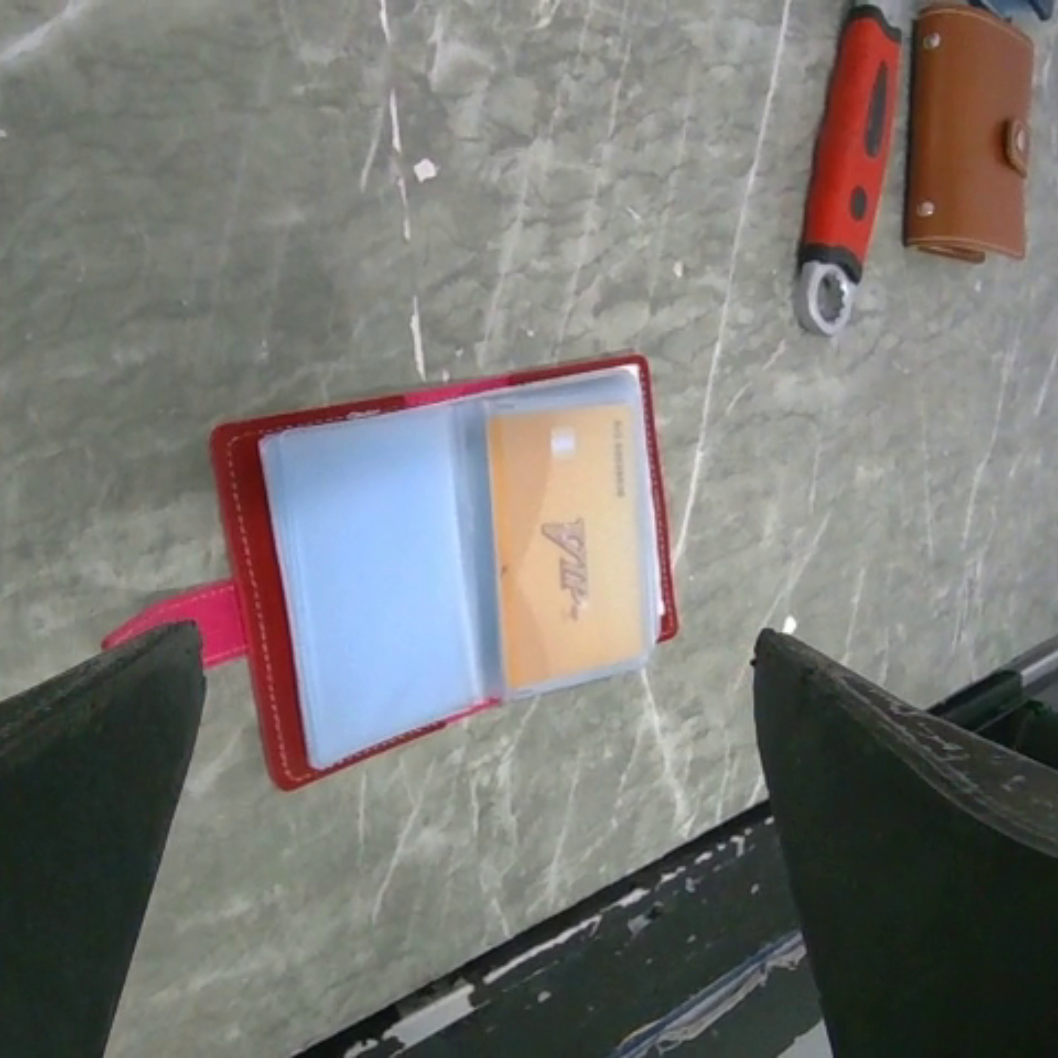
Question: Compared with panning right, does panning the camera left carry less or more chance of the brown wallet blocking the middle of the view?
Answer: less

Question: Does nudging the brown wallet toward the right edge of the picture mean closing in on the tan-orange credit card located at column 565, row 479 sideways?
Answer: no

